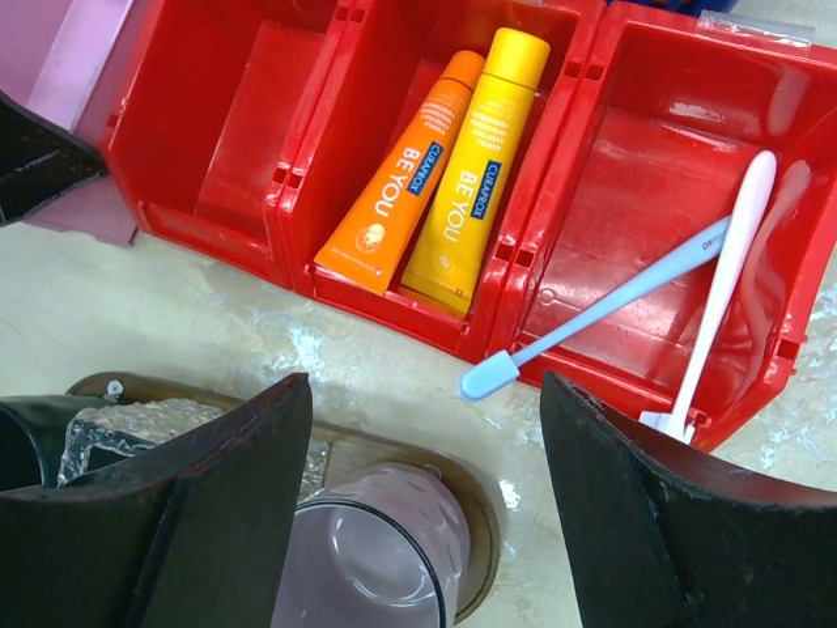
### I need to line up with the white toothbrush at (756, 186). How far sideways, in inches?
6.8 inches to the right.

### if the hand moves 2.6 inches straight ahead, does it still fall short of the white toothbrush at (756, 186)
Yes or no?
Yes.

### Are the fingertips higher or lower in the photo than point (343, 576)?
Higher.

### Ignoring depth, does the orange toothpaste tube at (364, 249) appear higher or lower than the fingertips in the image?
Higher.

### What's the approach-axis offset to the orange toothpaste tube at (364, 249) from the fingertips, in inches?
4.7 inches.

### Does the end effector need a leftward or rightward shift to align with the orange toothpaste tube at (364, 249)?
Left.

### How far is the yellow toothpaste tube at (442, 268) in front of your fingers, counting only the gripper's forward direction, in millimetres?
126 millimetres.

